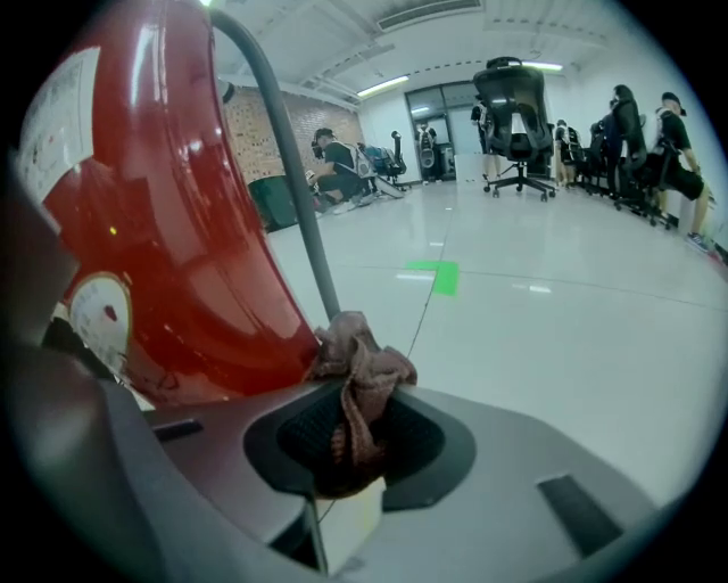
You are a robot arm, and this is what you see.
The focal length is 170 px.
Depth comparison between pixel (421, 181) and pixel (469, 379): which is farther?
pixel (421, 181)
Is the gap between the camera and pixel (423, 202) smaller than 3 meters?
yes
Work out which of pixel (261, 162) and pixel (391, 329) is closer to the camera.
pixel (391, 329)
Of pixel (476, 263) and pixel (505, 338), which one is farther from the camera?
pixel (476, 263)
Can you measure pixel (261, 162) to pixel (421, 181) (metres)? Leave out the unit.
3.874
